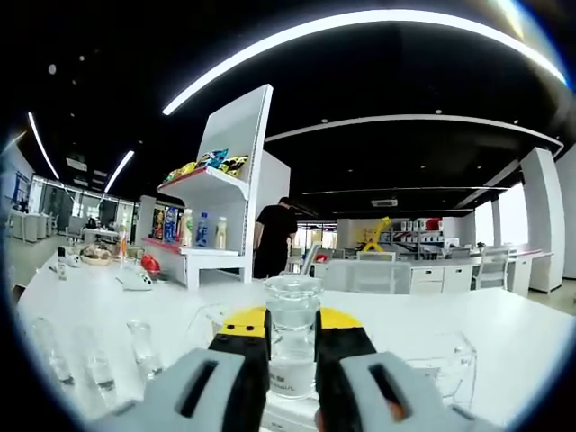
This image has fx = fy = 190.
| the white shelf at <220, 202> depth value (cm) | 107.3 |
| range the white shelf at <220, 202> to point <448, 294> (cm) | 131.9 |
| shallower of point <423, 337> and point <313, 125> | point <423, 337> |
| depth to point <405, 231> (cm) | 632.2 |
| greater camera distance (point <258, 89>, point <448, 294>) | point <258, 89> |
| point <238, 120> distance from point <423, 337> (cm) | 150.8 |
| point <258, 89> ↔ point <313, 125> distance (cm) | 166.2 |
